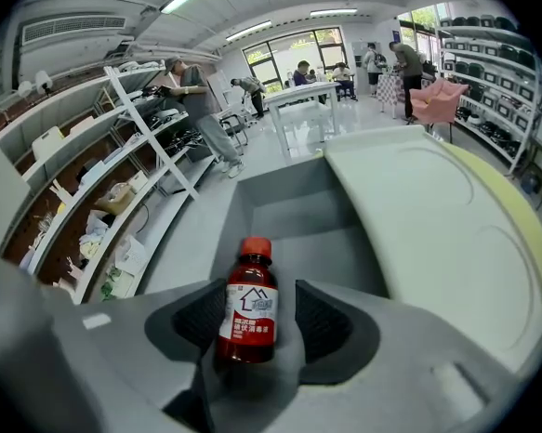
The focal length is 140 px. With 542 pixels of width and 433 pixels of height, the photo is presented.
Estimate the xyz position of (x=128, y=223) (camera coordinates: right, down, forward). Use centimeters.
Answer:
(-177.4, 10.6, 126.5)

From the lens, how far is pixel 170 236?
1408mm

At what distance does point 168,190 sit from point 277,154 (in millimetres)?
1783

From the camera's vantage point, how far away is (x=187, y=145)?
1640 mm

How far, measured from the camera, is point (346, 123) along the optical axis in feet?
6.83

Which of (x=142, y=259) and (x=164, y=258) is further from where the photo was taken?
(x=164, y=258)

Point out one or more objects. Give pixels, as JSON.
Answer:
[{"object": "grey box", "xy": [291, 223]}, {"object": "small bottle", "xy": [249, 316]}]

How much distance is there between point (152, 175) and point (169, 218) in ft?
1.87

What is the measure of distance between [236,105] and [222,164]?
251.4 centimetres

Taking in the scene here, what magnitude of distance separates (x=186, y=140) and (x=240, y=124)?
3.325ft

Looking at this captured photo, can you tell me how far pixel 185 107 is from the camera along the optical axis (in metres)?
1.18

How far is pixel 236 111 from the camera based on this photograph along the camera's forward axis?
3330mm

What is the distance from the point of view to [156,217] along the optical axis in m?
1.47

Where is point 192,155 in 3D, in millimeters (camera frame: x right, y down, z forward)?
(-1456, -1147, 2269)

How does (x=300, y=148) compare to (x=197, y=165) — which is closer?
(x=300, y=148)

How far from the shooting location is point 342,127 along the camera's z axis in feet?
6.51

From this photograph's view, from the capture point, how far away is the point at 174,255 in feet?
3.94

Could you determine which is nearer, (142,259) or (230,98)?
(142,259)
